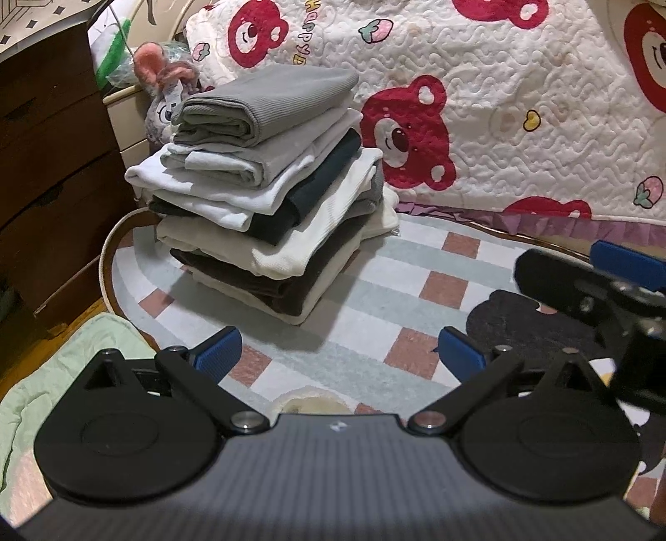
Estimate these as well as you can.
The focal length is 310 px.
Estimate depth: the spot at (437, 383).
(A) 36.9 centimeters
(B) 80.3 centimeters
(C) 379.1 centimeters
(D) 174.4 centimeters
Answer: (A)
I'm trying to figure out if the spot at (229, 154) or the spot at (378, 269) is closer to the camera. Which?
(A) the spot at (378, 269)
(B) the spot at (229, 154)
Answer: (B)
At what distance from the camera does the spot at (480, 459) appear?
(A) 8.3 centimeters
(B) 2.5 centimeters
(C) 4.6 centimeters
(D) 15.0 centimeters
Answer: (C)
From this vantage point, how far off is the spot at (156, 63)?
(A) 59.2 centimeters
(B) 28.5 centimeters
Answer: (A)
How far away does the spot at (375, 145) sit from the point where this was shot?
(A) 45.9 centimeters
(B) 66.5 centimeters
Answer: (B)
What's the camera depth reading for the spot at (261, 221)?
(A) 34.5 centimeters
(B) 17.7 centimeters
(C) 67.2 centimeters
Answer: (A)
